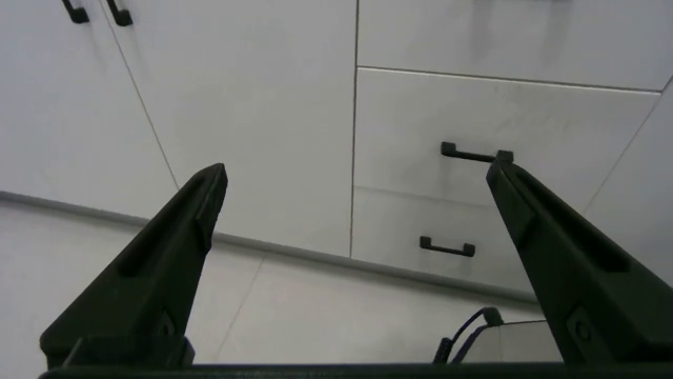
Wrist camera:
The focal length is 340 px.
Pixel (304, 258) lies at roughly 0.834 m from the camera.
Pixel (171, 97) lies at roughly 0.578 m from the camera.
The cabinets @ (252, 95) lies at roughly 0.538 m from the camera.
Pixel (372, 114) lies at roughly 0.510 m from the camera.
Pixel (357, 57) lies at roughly 0.468 m from the camera.
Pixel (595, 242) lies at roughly 0.087 m from the camera.
